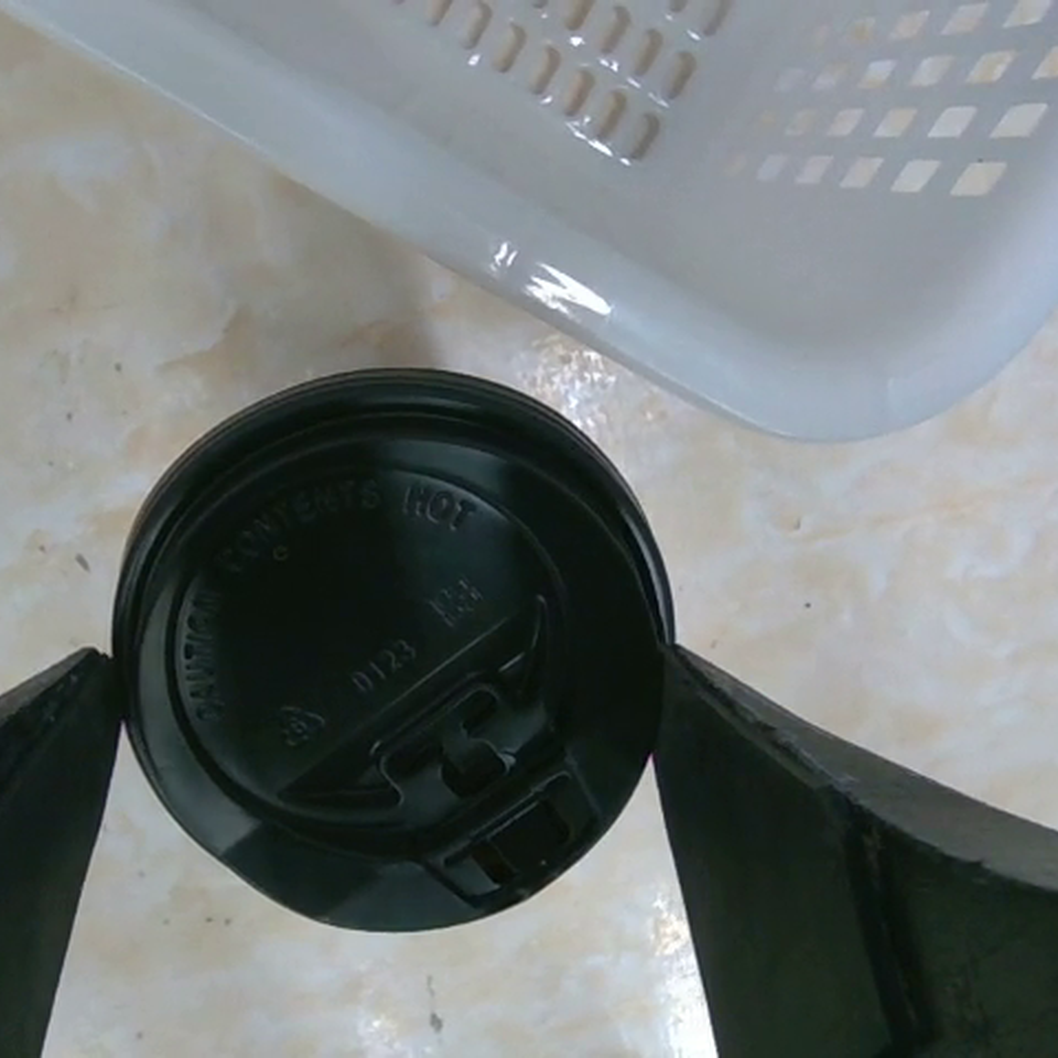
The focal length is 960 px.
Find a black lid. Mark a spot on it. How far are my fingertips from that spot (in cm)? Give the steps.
Where the fingertips would meet: pixel (385, 667), depth ≈ 14.9 cm
Black lid: pixel (393, 594), depth ≈ 13.5 cm
Ahead = object depth − fingertip depth = 13.5 − 14.9 = -1.4 cm
Right of the fingertips ≈ 0.1 cm
Down from the fingertips ≈ -1.2 cm
Straight-line distance = √(ahead² + right² + down²) = √((-1.4)² + 0.1² + (-1.2)²) = 1.8 cm
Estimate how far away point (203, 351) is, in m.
0.243
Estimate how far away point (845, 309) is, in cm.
15.5
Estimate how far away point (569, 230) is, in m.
0.140
